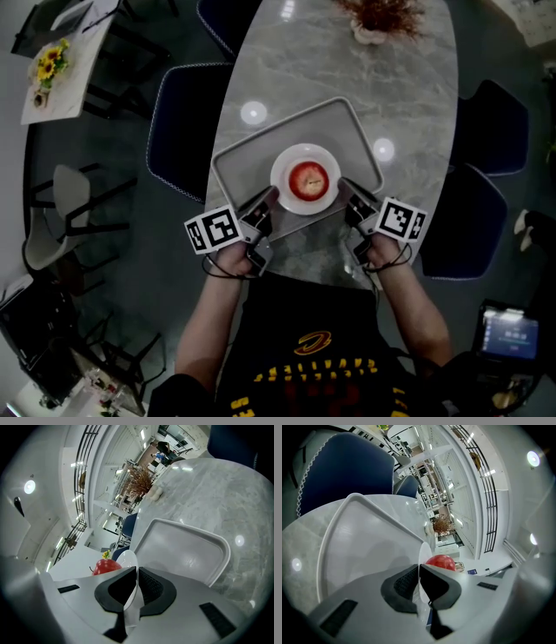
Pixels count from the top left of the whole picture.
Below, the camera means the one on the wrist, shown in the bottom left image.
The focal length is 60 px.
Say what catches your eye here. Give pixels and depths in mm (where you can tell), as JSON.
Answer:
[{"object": "tray", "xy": [180, 549], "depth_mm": 130}, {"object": "plate", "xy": [128, 557]}]

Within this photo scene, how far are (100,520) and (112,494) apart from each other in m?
3.458

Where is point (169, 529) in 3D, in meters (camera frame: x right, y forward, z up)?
(0.095, 0.181, 0.019)

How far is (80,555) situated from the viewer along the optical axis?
201.5cm

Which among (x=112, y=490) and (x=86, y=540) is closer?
(x=112, y=490)

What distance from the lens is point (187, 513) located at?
0.514ft

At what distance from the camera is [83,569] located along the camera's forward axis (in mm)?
1782

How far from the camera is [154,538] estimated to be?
0.229 m

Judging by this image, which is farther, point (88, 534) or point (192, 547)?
point (88, 534)

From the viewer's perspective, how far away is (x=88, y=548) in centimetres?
239.3

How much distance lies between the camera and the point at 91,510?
294.3cm

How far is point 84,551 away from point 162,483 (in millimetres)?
3175

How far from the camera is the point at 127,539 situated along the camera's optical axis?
194.8cm

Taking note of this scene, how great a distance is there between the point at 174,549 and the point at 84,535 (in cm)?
500.6

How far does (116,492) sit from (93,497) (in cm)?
104.4

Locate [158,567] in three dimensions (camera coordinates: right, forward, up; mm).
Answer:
(57, 164, -89)

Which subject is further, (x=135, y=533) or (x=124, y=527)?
(x=124, y=527)

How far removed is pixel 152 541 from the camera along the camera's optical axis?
0.237m
